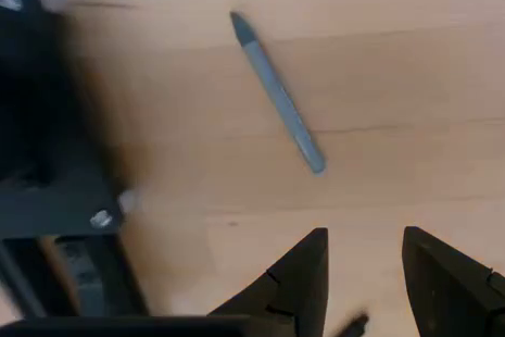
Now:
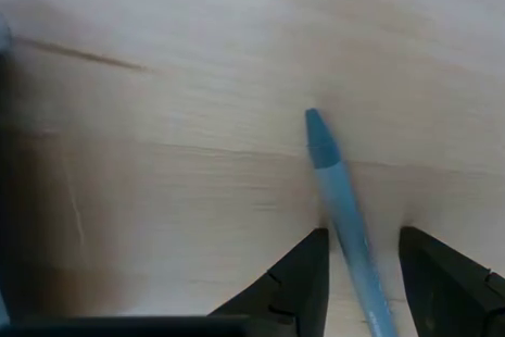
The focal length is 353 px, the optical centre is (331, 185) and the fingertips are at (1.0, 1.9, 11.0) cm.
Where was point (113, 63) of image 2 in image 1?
[122, 6]
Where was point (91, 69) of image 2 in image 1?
[112, 12]
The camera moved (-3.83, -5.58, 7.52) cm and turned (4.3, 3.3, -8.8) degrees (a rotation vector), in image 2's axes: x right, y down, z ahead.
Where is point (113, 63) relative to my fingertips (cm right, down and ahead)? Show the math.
Match in image 1: (122, 6)
Lens distortion: small
Without the rotation = (122, 6) rotated by (-4.3, -3.3, 8.8) degrees = (131, 2)
Disparity in y = 2 - 63 = -61 px
Pixels from centre = 2 - 185 = -183 px
Depth = (focal length * move down - pixels from centre * move ahead) / disparity = (353 * (-5.58) - (-183) * 7.52) / (-61) = (-1969.74 - (-1376.16)) / (-61) = -593.58 / (-61) = 9.7 cm
Right of the camera = (x - centre x) * depth / focal length = (113 - 331) * 9.7 / 353 = -6.0 cm
Down from the camera = (y - centre y) * depth / focal length = (63 - 185) * 9.7 / 353 = -3.4 cm
Offset = (right, down, depth) - fingertips = (-6.0, -3.4, 9.7) - (1.0, 1.9, 11.0) = (-7.0, -5.3, -1.3) cm
If I closed now, would that point be between the fingertips? no
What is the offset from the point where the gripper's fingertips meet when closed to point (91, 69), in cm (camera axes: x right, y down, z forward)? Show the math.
Match in image 1: (112, 12)
Lens distortion: small
Without the rotation = (112, 12) rotated by (-4.3, -3.3, 8.8) degrees = (119, 6)
Disparity in y = 6 - 69 = -63 px
Pixels from centre = 6 - 185 = -179 px
Depth = (focal length * move down - pixels from centre * move ahead) / disparity = (353 * (-5.58) - (-179) * 7.52) / (-63) = (-1969.74 - (-1346.08)) / (-63) = -623.66 / (-63) = 9.9 cm
Right of the camera = (x - centre x) * depth / focal length = (91 - 331) * 9.9 / 353 = -6.7 cm
Down from the camera = (y - centre y) * depth / focal length = (69 - 185) * 9.9 / 353 = -3.3 cm
Offset = (right, down, depth) - fingertips = (-6.7, -3.3, 9.9) - (1.0, 1.9, 11.0) = (-7.7, -5.2, -1.1) cm
If I closed now, would that point be between the fingertips? no
